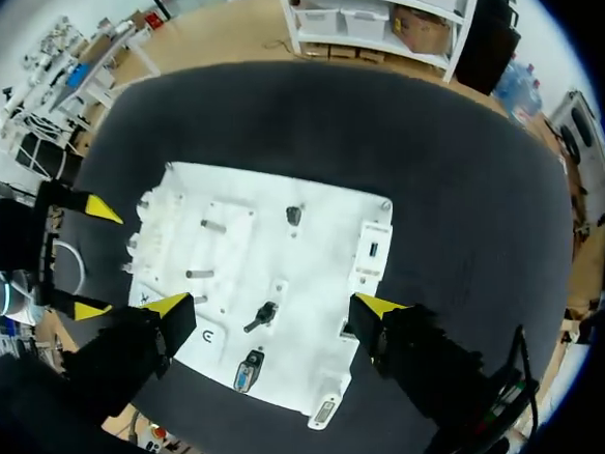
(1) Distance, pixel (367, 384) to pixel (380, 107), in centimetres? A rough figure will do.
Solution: ~33 cm
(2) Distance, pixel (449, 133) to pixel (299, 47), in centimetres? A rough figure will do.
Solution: ~145 cm
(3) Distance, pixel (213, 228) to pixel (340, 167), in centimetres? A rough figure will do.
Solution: ~15 cm
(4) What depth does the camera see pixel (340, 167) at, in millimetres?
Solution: ~236 mm
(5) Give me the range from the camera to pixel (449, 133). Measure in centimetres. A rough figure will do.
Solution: ~23 cm
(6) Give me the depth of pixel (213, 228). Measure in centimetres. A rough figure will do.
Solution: ~22 cm
